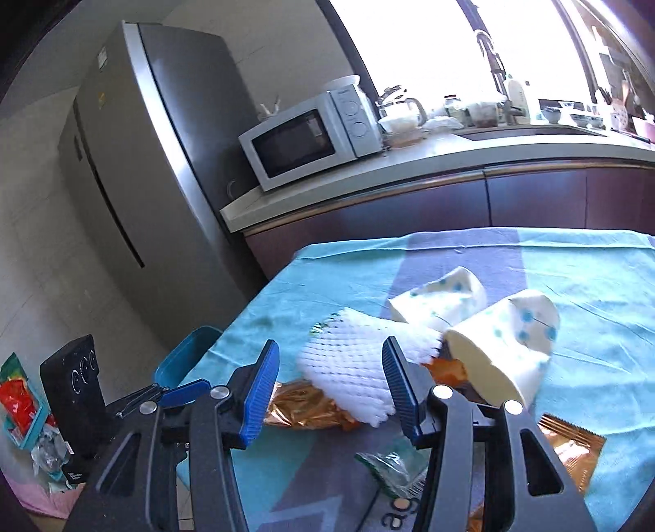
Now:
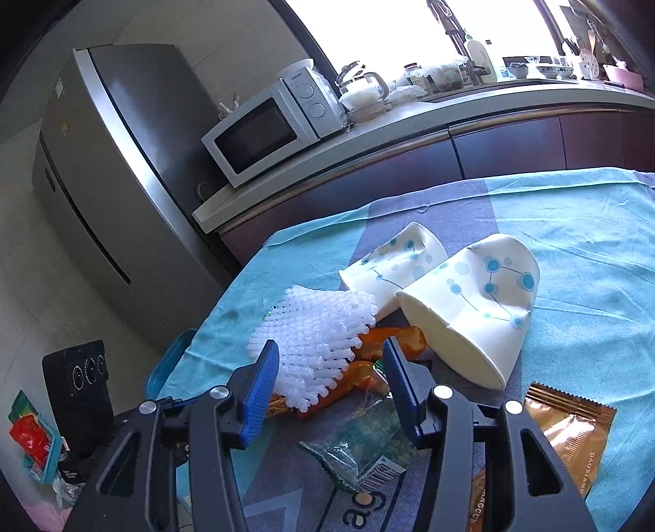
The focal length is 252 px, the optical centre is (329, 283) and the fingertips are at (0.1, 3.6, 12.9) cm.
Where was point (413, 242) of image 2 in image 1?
[461, 285]
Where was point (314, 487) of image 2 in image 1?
[355, 493]
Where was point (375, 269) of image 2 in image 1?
[427, 305]
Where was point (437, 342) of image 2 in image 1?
[477, 375]
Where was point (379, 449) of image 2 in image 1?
[426, 460]
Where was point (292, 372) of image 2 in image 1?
[354, 390]
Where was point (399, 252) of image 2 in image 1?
[448, 292]
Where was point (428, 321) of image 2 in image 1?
[474, 358]
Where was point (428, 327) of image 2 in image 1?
[471, 362]
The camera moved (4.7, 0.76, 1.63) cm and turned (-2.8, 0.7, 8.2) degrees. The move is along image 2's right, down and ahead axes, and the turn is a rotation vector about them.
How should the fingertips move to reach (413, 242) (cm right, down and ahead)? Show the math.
Match in image 1: (461, 285)
Lens distortion: too large to triangulate
Estimated depth ≈ 18.0 cm
Right of the camera ≈ 6.3 cm
Down from the camera ≈ -3.1 cm
Offset = (right, down, depth) - fingertips = (6.3, -3.1, 18.0) - (0.1, 3.6, 12.9) = (6.2, -6.7, 5.1) cm
Between the fingers? no
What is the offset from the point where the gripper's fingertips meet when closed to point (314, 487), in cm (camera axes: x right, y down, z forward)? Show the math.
Match in image 1: (355, 493)
Lens distortion: too large to triangulate
Estimated depth ≈ 12.2 cm
Right of the camera ≈ -1.0 cm
Down from the camera ≈ 13.1 cm
Offset = (right, down, depth) - fingertips = (-1.0, 13.1, 12.2) - (0.1, 3.6, 12.9) = (-1.1, 9.5, -0.7) cm
Between the fingers? no
